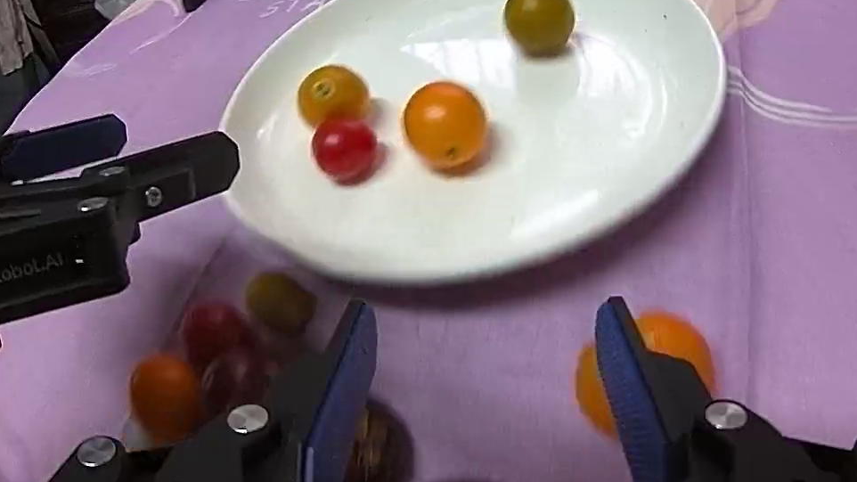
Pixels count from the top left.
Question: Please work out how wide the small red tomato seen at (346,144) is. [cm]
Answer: 3.0 cm.

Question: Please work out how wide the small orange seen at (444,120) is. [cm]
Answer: 3.8 cm.

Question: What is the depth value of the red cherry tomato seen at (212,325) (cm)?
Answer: 19.0 cm.

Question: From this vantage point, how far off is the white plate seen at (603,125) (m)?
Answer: 0.252 m.

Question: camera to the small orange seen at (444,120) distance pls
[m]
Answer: 0.224 m.

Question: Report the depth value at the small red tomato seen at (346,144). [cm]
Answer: 24.0 cm.

